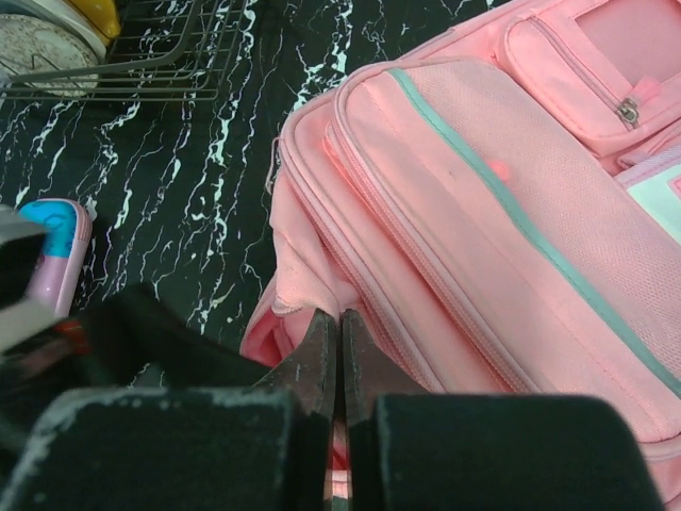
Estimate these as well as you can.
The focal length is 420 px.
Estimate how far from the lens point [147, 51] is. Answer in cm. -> ~58 centimeters
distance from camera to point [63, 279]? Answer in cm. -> ~47 centimeters
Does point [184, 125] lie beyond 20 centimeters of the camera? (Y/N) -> Y
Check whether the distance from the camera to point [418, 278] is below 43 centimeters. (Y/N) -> Y
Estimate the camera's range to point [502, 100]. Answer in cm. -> ~23 centimeters
